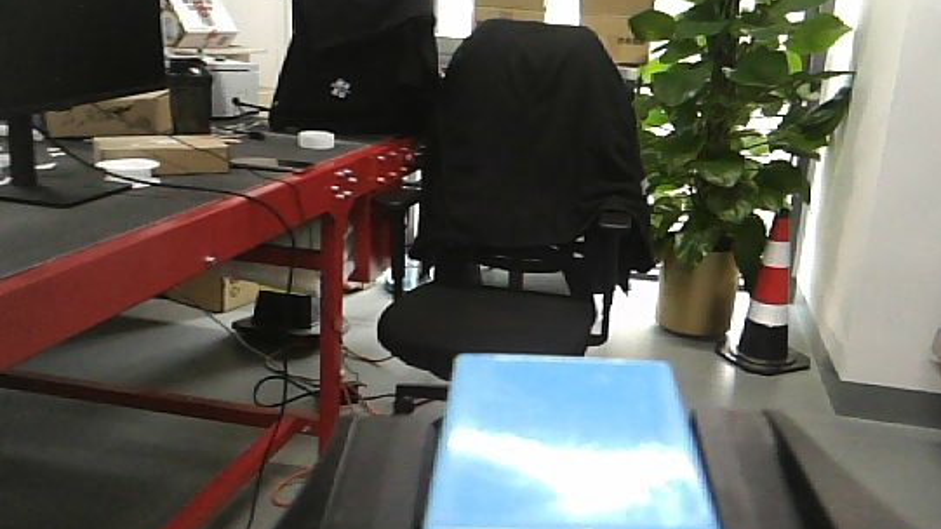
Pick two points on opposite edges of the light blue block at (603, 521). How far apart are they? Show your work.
True size ≈ 2.8 cm
Edges: (425, 521), (719, 521)
Size in pixels = 719 − 425 = 294 px
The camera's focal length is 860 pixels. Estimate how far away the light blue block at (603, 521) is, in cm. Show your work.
Depth = focal length × true size / size in pixels = 860 × 2.8 / 294 = 8.2 cm
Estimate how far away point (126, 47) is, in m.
1.559
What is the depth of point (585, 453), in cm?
9.1
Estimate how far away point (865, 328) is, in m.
2.382
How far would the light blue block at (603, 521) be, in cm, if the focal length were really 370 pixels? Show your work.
Depth = focal length × true size / size in pixels = 370 × 2.8 / 294 = 3.5 cm
